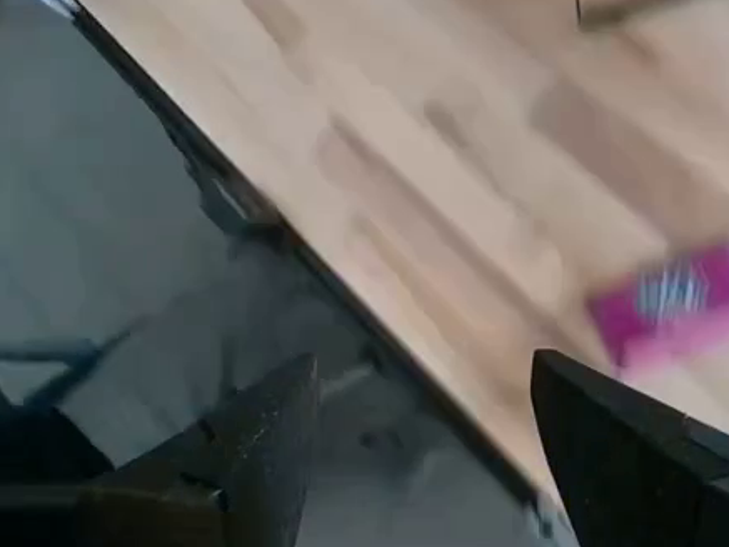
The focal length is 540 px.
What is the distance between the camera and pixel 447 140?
41.1 cm

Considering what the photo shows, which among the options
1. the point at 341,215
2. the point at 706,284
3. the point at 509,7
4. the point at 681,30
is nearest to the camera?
the point at 706,284

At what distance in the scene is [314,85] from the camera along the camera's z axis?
0.457 meters

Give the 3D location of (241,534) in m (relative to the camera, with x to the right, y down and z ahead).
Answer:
(-0.015, 0.031, 0.064)

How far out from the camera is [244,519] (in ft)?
0.212

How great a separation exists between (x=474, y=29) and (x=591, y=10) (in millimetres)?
81

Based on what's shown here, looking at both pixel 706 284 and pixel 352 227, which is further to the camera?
pixel 352 227

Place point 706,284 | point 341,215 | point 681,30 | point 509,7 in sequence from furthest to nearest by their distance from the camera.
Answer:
point 341,215 > point 509,7 > point 681,30 > point 706,284

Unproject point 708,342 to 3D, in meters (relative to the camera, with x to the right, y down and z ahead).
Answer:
(0.156, 0.031, 0.239)

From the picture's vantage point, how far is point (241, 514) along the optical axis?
6.3cm

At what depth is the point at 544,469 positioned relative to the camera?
0.389 metres

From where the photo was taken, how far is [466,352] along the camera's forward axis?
41.0 cm

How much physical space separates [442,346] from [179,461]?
365 mm

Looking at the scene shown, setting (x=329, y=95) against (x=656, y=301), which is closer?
(x=656, y=301)

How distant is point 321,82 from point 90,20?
0.933ft

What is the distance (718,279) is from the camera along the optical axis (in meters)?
0.238

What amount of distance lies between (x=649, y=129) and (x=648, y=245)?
0.256 feet

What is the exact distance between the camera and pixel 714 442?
0.067 metres

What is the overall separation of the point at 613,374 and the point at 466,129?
0.675 feet

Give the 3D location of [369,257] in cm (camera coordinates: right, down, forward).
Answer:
(0.4, -1.3, 44.0)

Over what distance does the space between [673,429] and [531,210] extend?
33.4 cm

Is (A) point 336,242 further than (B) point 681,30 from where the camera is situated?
Yes

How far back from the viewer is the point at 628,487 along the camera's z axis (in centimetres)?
7.1
